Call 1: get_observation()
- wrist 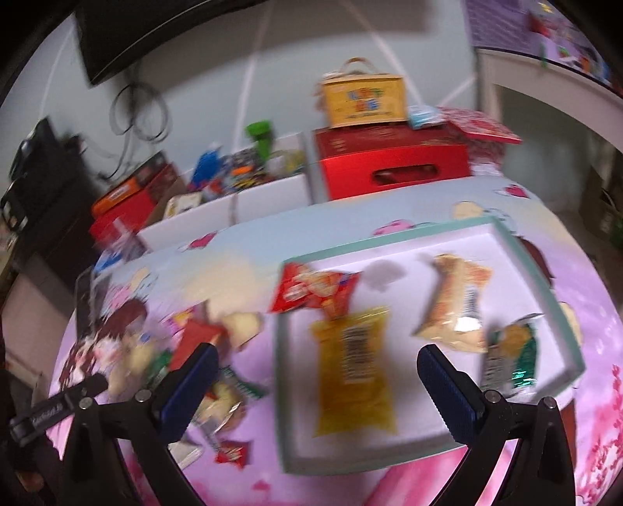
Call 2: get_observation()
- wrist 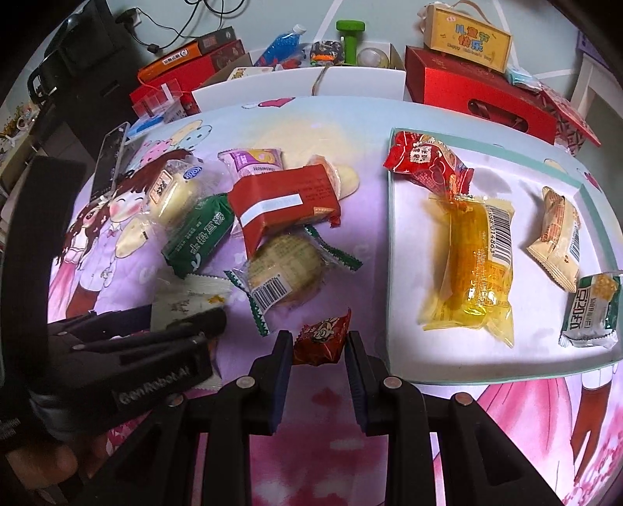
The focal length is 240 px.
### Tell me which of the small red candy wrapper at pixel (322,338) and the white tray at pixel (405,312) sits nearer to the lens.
The small red candy wrapper.

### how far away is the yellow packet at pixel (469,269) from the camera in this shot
120 mm.

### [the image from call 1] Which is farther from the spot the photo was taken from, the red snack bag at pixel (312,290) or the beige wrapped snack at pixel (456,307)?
The red snack bag.

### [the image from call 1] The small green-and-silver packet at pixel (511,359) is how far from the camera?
129 mm.

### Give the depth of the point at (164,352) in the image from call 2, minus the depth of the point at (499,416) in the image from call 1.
29 mm.

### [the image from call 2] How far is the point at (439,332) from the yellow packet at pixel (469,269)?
50 mm.

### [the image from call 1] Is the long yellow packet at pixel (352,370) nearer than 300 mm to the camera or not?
Yep.

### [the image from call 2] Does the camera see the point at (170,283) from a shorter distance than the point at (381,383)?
Nope.

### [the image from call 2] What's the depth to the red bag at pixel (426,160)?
162 mm.

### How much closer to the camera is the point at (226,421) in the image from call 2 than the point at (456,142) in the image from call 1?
343 mm.

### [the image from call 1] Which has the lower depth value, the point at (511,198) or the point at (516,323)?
The point at (516,323).

